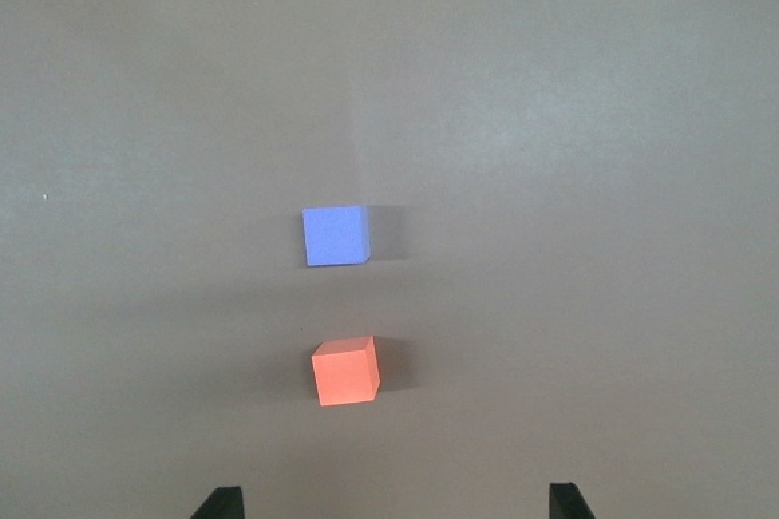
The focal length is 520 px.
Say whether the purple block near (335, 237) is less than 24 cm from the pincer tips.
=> no
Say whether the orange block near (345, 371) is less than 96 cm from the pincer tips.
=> yes
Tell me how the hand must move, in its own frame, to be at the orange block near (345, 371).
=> 8.0 cm to the left, then 6.2 cm down, then 40.8 cm forward
